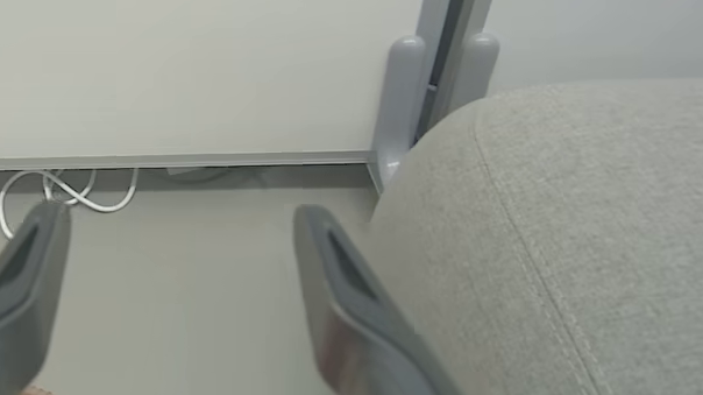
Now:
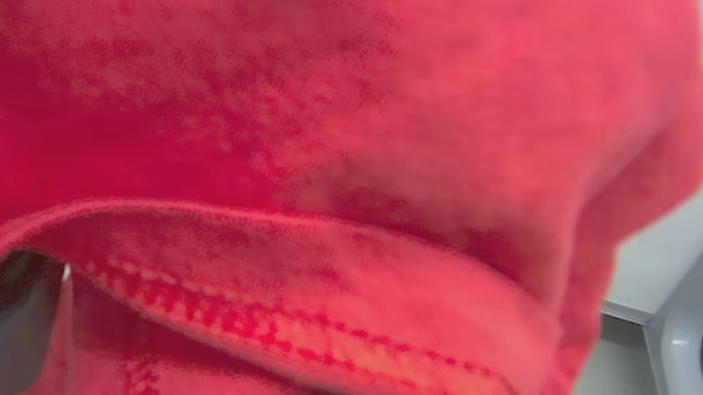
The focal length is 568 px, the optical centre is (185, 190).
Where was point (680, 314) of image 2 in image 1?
[385, 142]
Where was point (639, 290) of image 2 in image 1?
[344, 138]
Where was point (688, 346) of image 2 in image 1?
[402, 167]
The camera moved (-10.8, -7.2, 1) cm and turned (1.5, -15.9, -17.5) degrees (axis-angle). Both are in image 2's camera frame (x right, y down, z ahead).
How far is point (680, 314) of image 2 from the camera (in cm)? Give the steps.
Match in image 1: (385, 142)
Lens distortion: too large to triangulate
Estimated depth ≈ 61.4 cm
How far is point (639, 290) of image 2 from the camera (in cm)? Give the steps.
Match in image 1: (344, 138)
Lens distortion: too large to triangulate
Estimated depth ≈ 62.6 cm
